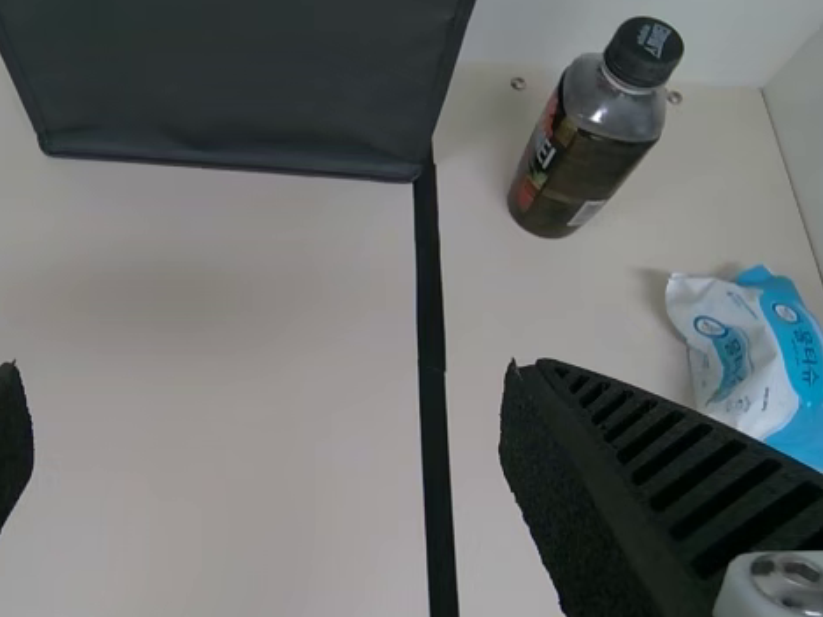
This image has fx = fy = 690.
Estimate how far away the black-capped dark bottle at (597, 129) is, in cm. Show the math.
Physical span ≈ 16.5 cm
Endpoints: (546, 237), (652, 18)
Span in pixels = √((652 − 546)² + (237 − 18)²) = 243 px
Depth = focal length × physical span / span in pixels = 690 × 16.5 / 243 = 46.9 cm
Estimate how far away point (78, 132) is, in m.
0.510
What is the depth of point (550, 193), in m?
0.478
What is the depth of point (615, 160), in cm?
43.5
